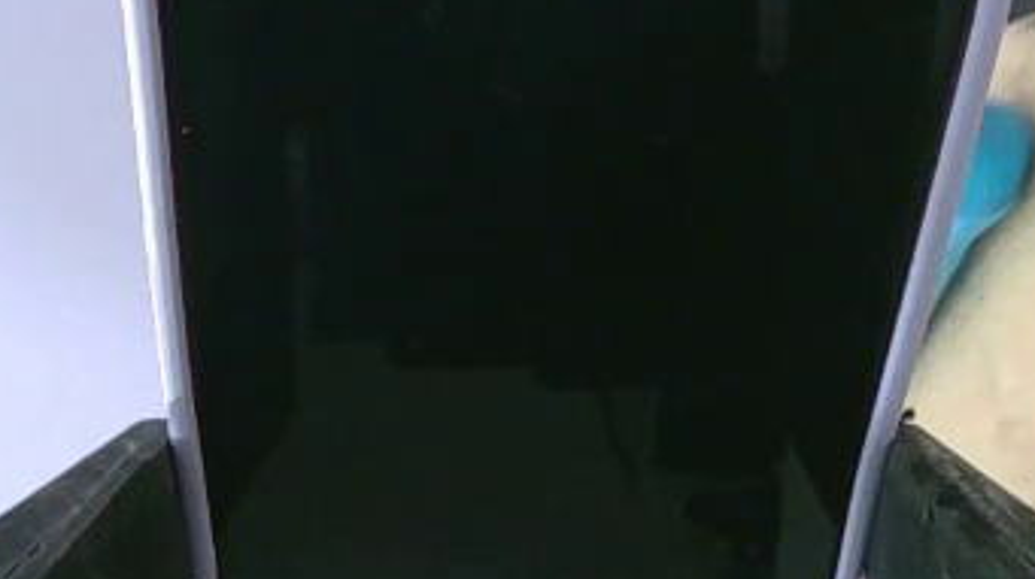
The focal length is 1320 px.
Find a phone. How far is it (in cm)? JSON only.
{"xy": [575, 338], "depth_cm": 12.6}
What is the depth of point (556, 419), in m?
0.131
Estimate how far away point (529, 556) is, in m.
0.140
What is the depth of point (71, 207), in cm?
73.1
